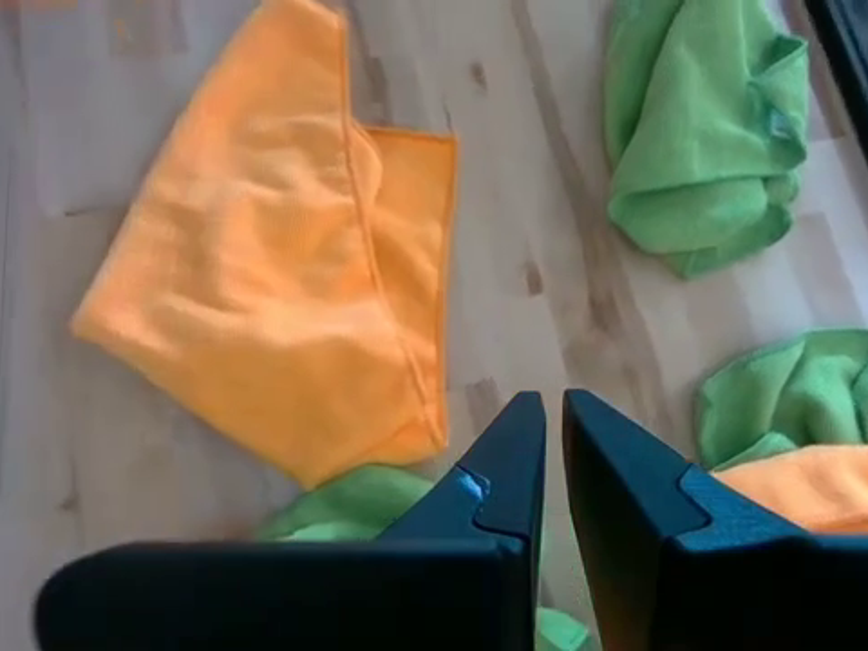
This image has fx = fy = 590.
In the gripper's frame, what is the left/right and up/down move toward the lime green towel seen at column 353, row 507? (Unit: meters)

0.090 left / 0.139 down

How far does the orange towel seen at column 264, row 299 lie from the point of view of this shot? (Unit: meters) Just the number.

0.305

How far past the fingertips, in the pointing direction, is the lime green towel seen at column 353, row 507? (Unit: meters) Just the number.

0.153

Which way is the orange towel seen at column 264, row 299 from the fingertips, left or right, and how far? (Unit: meters)

0.138 left

